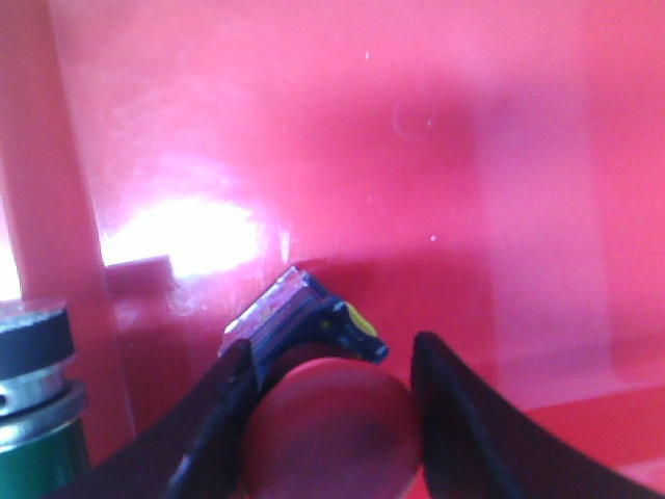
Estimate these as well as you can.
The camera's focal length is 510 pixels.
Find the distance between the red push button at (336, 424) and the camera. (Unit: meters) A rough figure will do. About 0.10 m from the camera.
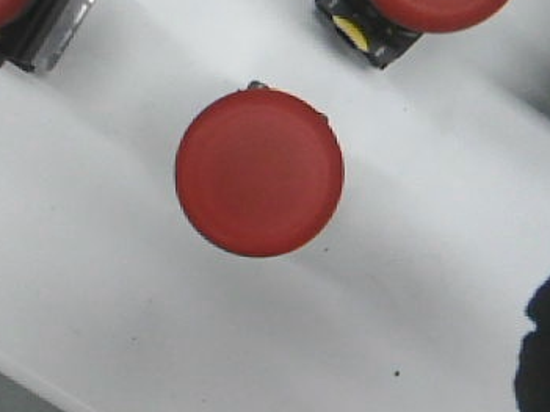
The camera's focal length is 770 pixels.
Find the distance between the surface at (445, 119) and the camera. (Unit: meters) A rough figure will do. About 0.25 m from the camera.
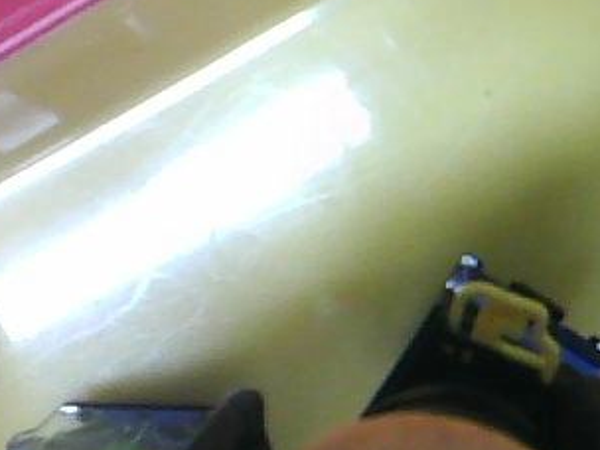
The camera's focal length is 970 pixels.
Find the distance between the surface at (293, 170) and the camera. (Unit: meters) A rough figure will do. About 0.17 m from the camera.
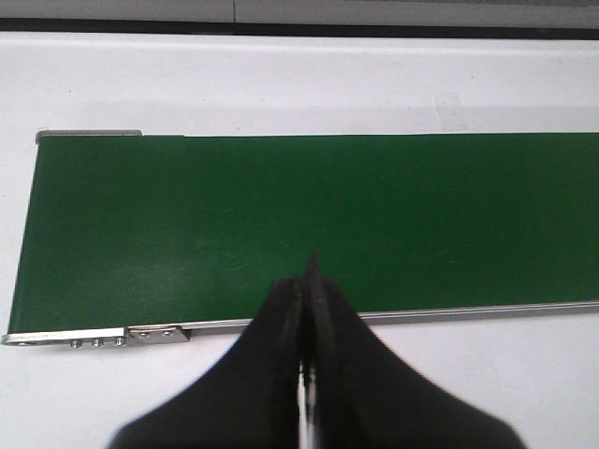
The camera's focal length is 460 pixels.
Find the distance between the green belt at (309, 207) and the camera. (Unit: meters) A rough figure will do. About 0.36 m from the camera.
